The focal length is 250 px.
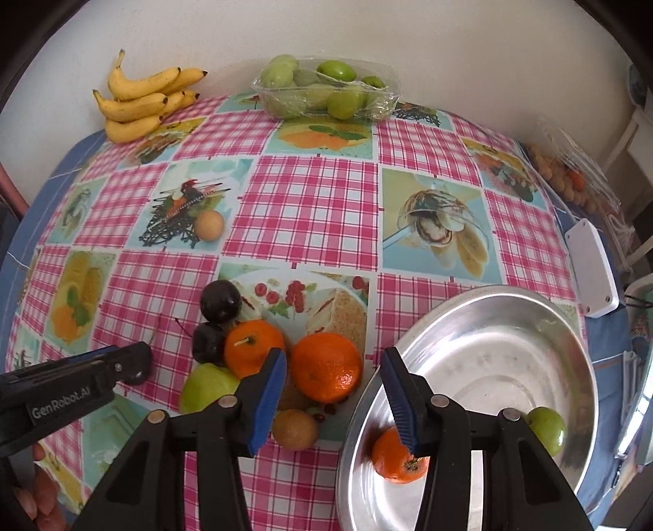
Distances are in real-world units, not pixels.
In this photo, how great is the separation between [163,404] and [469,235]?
29.2 cm

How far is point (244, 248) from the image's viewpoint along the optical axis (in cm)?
19.0

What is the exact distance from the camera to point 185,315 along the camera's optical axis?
166mm

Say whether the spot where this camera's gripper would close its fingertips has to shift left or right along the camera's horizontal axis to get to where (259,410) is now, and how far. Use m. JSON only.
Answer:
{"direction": "left", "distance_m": 0.025}

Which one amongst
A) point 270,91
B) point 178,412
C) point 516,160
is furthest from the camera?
point 516,160

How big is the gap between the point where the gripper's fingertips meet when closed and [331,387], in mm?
16

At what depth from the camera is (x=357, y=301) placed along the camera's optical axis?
0.578 ft

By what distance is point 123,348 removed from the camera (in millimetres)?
136

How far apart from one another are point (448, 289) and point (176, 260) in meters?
0.225

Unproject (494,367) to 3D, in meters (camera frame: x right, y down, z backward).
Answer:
(0.125, 0.062, -0.157)

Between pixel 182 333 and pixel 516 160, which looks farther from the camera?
pixel 516 160

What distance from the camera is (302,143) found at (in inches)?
9.64

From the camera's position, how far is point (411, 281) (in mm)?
184

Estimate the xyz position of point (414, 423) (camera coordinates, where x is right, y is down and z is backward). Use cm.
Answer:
(2.4, 3.9, -6.1)

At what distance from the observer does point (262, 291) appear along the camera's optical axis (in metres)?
0.176

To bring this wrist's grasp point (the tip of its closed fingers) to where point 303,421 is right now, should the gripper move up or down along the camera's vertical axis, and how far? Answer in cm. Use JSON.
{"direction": "down", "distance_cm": 3.8}

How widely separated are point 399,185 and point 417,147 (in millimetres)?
83

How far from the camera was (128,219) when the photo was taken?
0.202 m

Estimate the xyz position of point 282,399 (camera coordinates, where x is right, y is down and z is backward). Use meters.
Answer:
(-0.031, 0.072, -0.148)

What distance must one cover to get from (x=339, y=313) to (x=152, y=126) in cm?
41.6

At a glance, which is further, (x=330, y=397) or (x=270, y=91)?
(x=270, y=91)

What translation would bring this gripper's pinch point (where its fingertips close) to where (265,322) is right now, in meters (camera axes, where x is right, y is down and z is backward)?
(-0.040, -0.015, -0.017)

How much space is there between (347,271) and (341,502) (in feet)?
0.501

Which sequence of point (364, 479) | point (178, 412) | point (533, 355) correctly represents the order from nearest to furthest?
point (364, 479)
point (178, 412)
point (533, 355)

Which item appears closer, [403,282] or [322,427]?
[322,427]

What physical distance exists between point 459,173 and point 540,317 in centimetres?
18.0

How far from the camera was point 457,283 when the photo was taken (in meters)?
0.185
